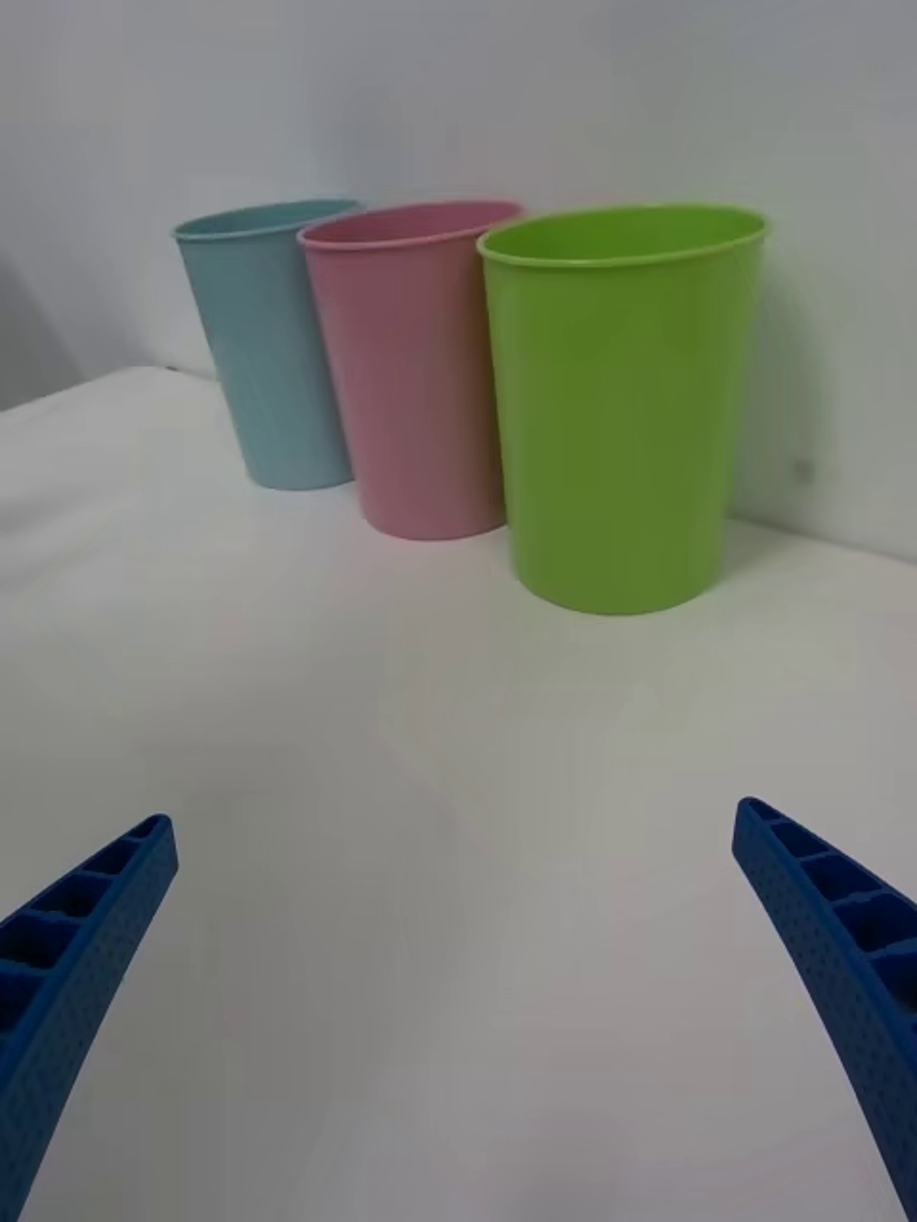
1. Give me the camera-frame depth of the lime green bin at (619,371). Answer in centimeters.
roughly 39.9 centimeters
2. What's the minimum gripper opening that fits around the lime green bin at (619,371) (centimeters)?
roughly 14.3 centimeters
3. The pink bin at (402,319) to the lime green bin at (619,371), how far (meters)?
roughly 0.166 meters
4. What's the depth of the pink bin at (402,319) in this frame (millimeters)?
roughly 491 millimeters
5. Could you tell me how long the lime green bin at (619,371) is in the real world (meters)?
roughly 0.261 meters
